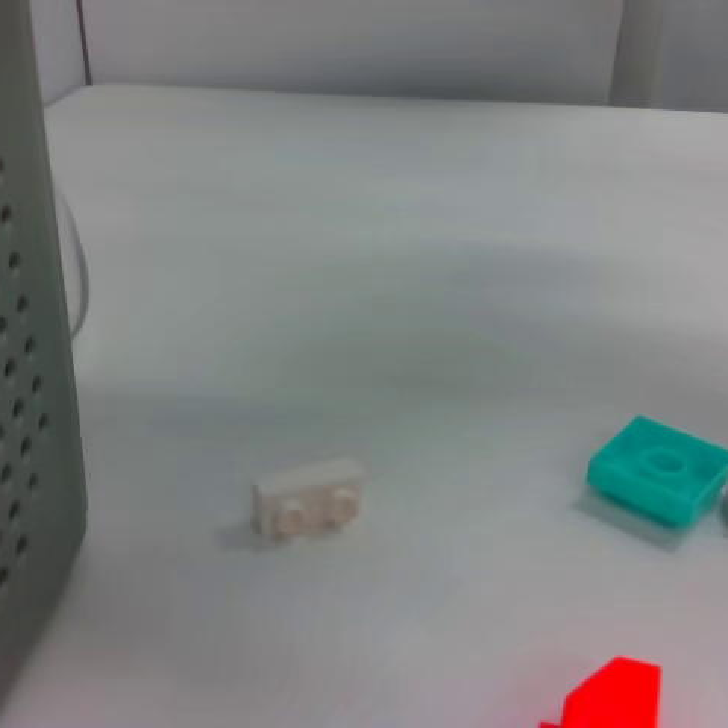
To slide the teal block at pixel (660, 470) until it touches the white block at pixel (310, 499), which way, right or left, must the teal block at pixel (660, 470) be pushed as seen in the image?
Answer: left
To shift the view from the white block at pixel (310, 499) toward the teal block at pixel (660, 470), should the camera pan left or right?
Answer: right
